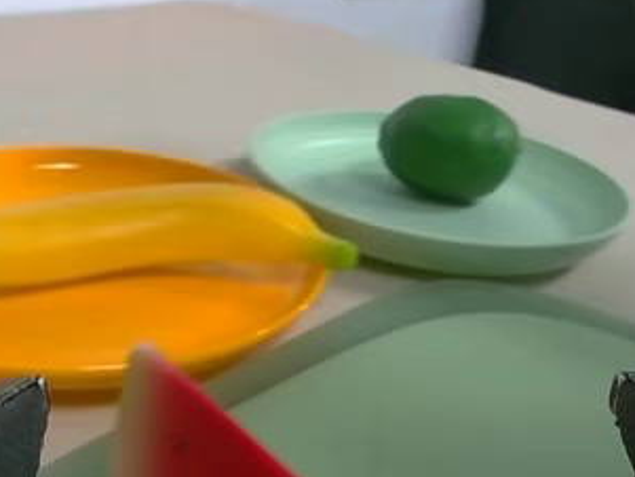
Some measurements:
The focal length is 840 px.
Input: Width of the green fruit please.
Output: roughly 71 mm
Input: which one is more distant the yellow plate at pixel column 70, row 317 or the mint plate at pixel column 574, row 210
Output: the mint plate
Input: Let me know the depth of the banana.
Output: roughly 314 mm
